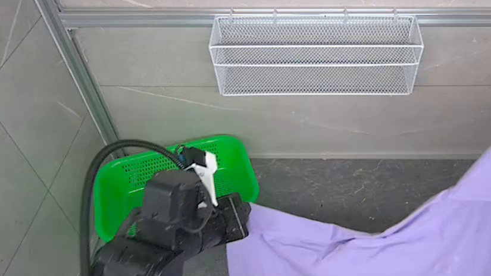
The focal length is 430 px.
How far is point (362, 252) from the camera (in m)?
0.70
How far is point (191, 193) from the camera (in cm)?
52.5
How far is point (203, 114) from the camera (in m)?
1.14
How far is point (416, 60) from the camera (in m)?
0.89
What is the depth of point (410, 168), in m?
1.22
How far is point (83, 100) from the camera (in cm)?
106.8
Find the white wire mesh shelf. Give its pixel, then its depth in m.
(241, 61), 0.897 m
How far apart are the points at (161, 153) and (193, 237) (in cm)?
12.2
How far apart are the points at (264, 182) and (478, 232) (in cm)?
64.9
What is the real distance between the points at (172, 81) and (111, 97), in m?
0.18
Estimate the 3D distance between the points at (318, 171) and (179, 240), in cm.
69.5
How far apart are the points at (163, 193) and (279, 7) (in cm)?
59.8
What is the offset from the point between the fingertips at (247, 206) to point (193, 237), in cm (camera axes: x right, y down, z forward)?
-4.6, 3.7, -16.0
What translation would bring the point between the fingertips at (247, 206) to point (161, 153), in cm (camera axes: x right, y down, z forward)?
-9.4, -7.4, -14.1
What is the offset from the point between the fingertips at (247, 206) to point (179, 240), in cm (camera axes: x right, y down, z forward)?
-5.9, 3.8, -17.8
